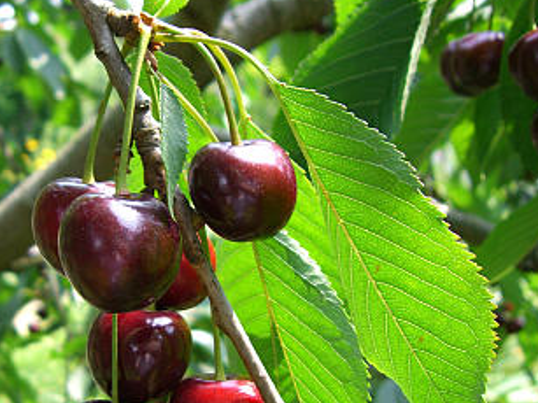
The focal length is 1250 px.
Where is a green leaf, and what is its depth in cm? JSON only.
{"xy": [396, 267], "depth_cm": 28.2}
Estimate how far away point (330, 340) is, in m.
0.289
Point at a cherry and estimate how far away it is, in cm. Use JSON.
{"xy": [120, 249], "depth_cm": 24.6}
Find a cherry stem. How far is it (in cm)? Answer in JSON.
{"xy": [132, 111], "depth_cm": 24.8}
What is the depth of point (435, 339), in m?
0.283
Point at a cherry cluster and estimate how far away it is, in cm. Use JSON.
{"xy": [155, 337], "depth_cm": 28.1}
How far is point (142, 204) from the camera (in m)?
0.252
